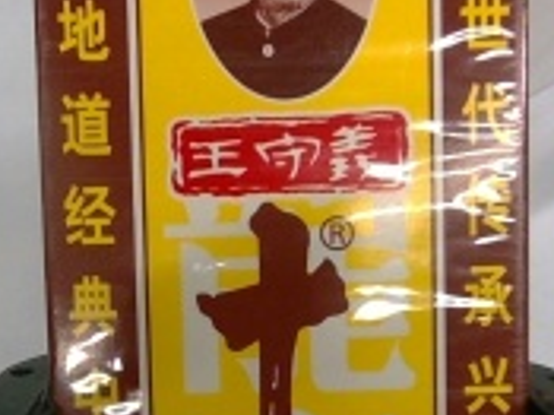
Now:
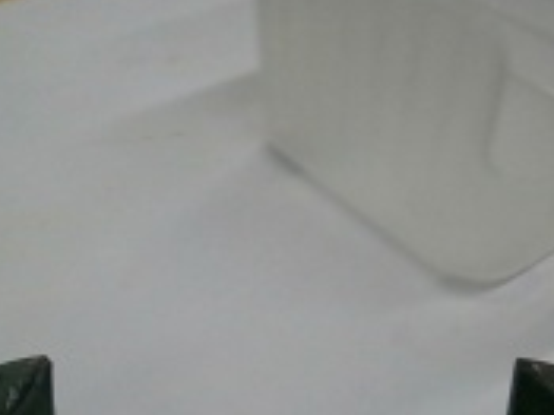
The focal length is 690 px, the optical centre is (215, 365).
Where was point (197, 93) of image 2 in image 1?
out of view
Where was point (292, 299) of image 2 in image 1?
hidden
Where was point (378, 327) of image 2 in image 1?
hidden
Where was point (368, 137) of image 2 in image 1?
out of view
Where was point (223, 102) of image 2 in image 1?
out of view
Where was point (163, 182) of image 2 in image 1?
out of view
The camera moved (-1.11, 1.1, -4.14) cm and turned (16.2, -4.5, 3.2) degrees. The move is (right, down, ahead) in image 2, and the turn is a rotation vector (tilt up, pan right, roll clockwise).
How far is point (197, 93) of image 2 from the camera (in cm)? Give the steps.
Same point in image 1: out of view, so can't triangulate
Estimated depth ≈ 33.1 cm
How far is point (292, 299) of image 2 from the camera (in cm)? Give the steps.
Same point in image 1: hidden, so can't triangulate
Estimated depth ≈ 24.3 cm
